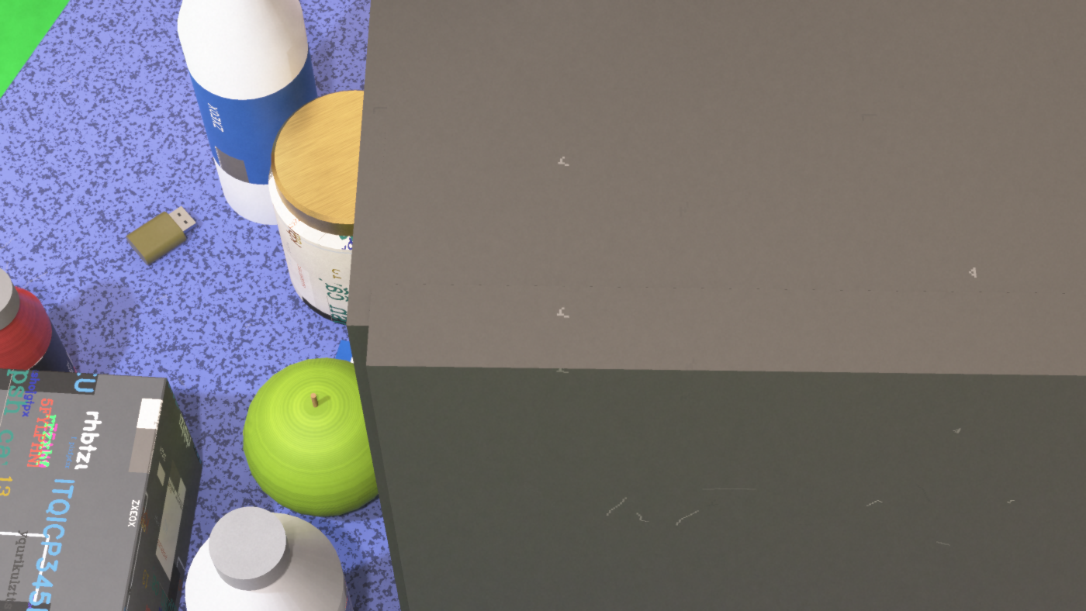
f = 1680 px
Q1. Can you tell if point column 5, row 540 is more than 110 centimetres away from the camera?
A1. No.

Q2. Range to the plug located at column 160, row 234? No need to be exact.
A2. About 90 centimetres.

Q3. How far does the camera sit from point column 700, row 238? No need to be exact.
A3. About 27 centimetres.

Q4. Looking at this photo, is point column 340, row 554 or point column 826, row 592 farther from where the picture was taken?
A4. Point column 340, row 554.

